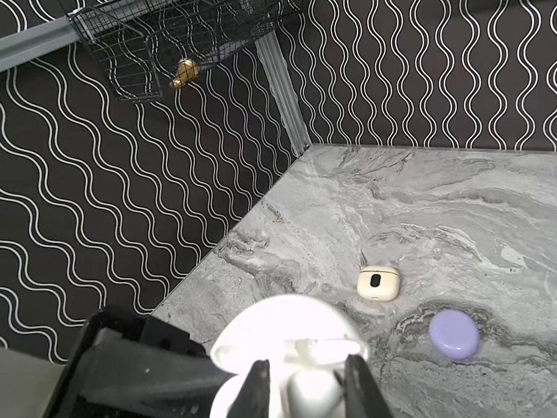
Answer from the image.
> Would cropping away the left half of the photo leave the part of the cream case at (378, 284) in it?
Yes.
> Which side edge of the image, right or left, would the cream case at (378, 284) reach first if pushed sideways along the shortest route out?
Right.
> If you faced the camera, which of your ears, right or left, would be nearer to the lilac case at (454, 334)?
Left.
